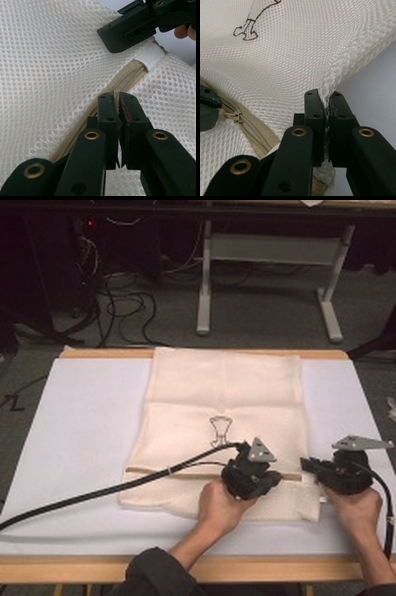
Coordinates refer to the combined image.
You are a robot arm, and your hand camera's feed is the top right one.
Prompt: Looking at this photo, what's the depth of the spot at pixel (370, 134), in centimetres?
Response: Looks like 6.8 centimetres.

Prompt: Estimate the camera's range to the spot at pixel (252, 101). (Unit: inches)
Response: It's roughly 5.2 inches from the lens.

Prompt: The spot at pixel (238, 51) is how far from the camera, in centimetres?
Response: The depth is 20.1 centimetres.

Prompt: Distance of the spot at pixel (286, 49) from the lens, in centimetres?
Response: Approximately 18.7 centimetres.

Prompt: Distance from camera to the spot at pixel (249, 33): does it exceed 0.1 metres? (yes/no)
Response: yes

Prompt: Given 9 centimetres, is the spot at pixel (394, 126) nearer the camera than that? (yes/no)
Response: no

